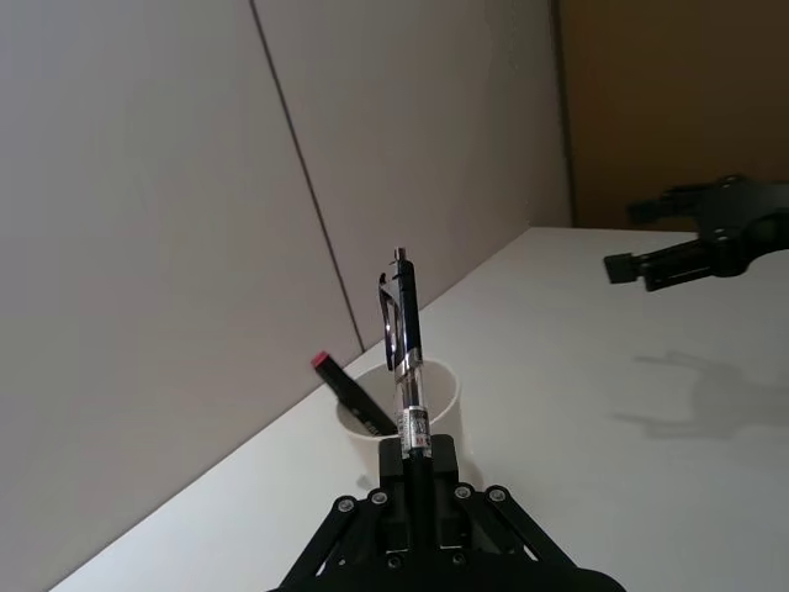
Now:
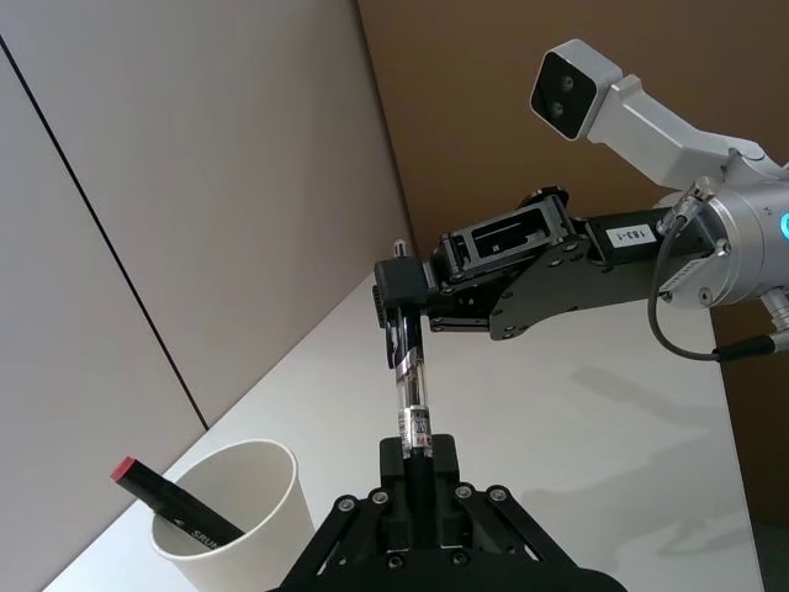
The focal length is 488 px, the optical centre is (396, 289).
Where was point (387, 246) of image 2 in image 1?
[544, 205]
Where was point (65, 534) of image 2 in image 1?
[252, 410]
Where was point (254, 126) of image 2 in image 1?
[435, 75]
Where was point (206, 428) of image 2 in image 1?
[362, 350]
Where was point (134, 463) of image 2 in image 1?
[327, 357]
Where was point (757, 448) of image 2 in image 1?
out of view
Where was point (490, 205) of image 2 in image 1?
[665, 172]
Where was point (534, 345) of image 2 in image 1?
[698, 323]
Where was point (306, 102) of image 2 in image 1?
[485, 53]
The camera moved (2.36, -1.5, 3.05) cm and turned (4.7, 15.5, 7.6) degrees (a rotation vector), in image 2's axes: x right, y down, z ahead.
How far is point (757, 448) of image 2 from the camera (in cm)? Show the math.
Match in image 1: out of view, so can't triangulate
Depth by eye ≈ 83.5 cm
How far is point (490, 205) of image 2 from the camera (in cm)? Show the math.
Match in image 1: (665, 172)
Lens distortion: small
With the camera's turn undone = (665, 172) rotated by (-4.7, -15.5, -7.6) degrees = (497, 200)
Disparity in x = 497 - 490 = 7 px, too small to triangulate
Depth by eye ≈ 84.8 cm
